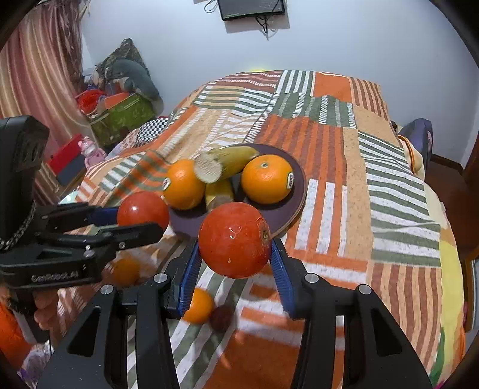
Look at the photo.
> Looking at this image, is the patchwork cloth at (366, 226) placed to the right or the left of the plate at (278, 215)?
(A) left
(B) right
B
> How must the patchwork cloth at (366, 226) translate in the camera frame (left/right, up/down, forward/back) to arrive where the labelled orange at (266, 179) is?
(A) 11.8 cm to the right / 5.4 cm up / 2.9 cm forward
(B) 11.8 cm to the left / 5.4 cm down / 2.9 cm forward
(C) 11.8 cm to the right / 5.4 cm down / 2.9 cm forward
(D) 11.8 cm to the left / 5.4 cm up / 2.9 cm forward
D
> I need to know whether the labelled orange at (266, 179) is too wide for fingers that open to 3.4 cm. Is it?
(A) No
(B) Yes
B
